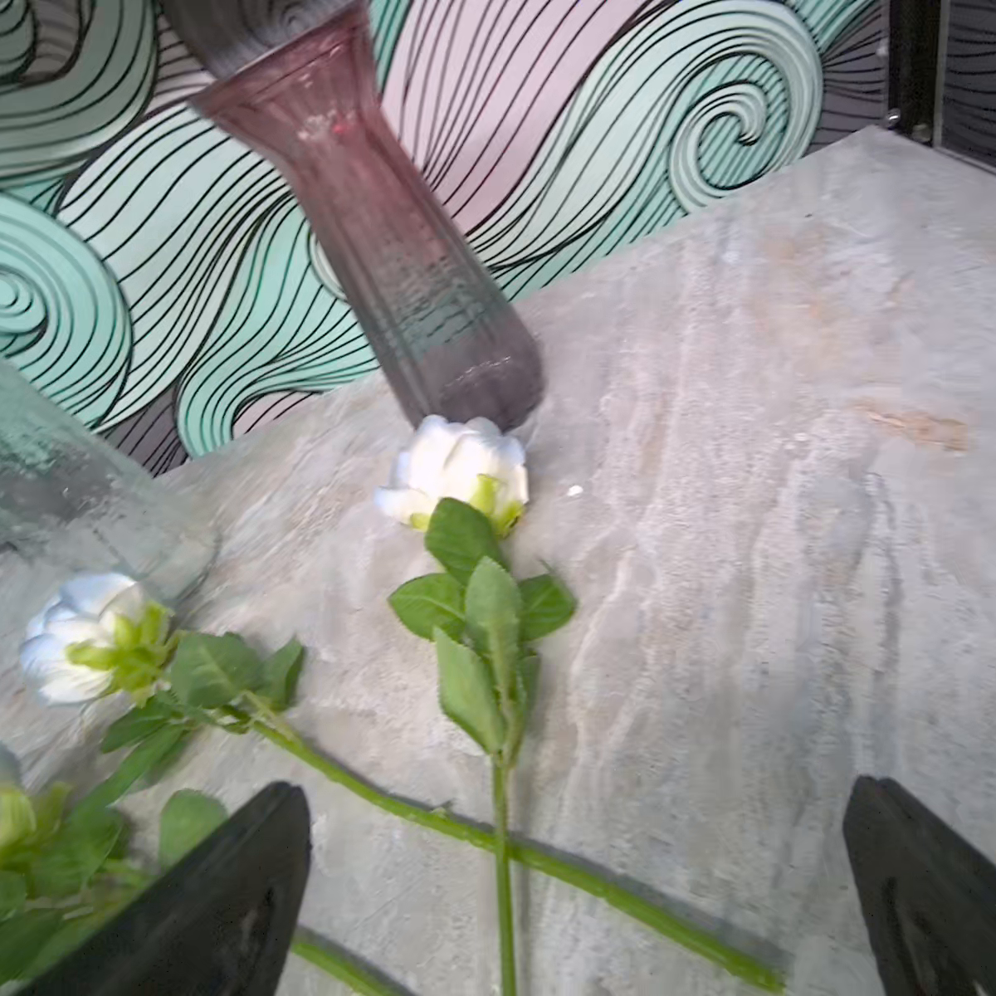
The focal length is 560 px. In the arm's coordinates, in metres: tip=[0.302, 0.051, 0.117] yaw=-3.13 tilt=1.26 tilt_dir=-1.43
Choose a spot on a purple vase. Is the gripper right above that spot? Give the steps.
Purple vase: pixel (299, 105)
Going straight down, the gripper lands at: (711, 932)
Gap right in the image ≈ -0.104 m
Gap up in the image ≈ 0.262 m
Image right, in the arm's axes = (cos(yaw), sin(yaw)) = (cos(-3.13), sin(-3.13)) = (-1.000, -0.012)
Image up, in the arm's axes = (-sin(yaw), cos(yaw)) = (0.012, -1.000)
Move = gap right * image right + gap up * image up = -0.104 * (-1.000, -0.012) + 0.262 * (0.012, -1.000) = (0.107, -0.261) m
Target = tip + move = (0.302, 0.051) + (0.107, -0.261) = (0.409, -0.210) m
Length of the move = sqrt(0.107^2 + (-0.261)^2) = 0.282 m
Lined up (within 0.02 m)? 0.282 >= 0.02, so no
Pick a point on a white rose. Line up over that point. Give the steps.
White rose: pixel (459, 461)
Going straight down, the gripper lands at: (711, 932)
Gap right in the image ≈ -0.089 m
Gap up in the image ≈ 0.181 m
Image right, in the arm's axes = (cos(yaw), sin(yaw)) = (cos(-3.13), sin(-3.13)) = (-1.000, -0.012)
Image up, in the arm's axes = (-sin(yaw), cos(yaw)) = (0.012, -1.000)
Move = gap right * image right + gap up * image up = -0.089 * (-1.000, -0.012) + 0.181 * (0.012, -1.000) = (0.091, -0.180) m
Target = tip + move = (0.302, 0.051) + (0.091, -0.180) = (0.393, -0.129) m
Length of the move = sqrt(0.091^2 + (-0.180)^2) = 0.202 m
Lined up before the move (within 0.02 m)? 0.202 >= 0.02, so no
